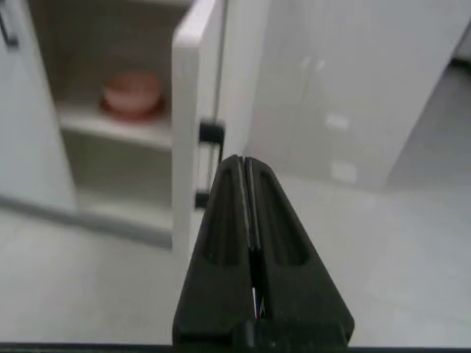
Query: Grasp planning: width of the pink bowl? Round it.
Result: About 0.13 m
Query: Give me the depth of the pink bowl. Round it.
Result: About 0.75 m
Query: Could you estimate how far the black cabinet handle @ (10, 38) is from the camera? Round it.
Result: About 0.64 m
